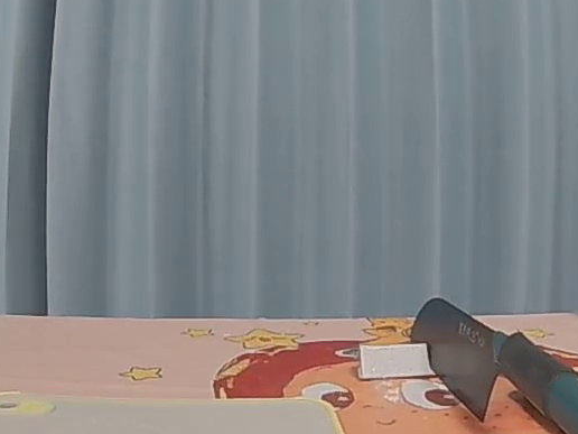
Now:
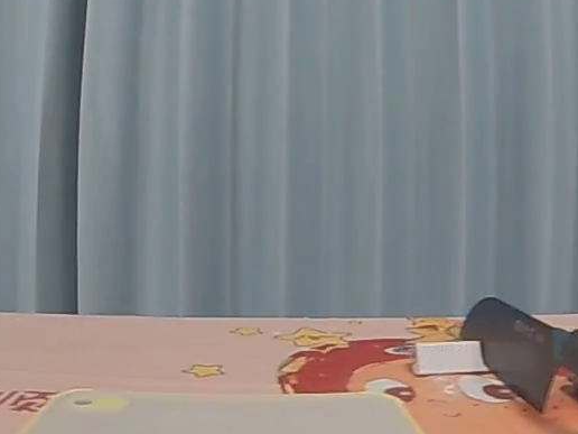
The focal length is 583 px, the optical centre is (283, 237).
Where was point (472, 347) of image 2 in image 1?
[419, 350]
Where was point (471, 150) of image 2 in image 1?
[445, 148]
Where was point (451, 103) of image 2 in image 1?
[425, 100]
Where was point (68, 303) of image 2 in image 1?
[38, 304]
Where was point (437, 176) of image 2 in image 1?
[410, 175]
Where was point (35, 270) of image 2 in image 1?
[5, 272]
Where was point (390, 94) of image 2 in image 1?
[362, 92]
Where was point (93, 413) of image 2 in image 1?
[15, 417]
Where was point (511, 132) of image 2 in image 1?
[487, 130]
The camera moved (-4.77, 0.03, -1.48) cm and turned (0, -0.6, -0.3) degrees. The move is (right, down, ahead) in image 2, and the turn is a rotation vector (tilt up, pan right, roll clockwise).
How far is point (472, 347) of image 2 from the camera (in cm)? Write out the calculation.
Same point in image 1: (419, 350)
Lens distortion: too large to triangulate
Depth by eye ≈ 49.8 cm
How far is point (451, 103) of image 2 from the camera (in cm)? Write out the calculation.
Same point in image 1: (425, 100)
Lens distortion: too large to triangulate
Depth by eye ≈ 121.9 cm
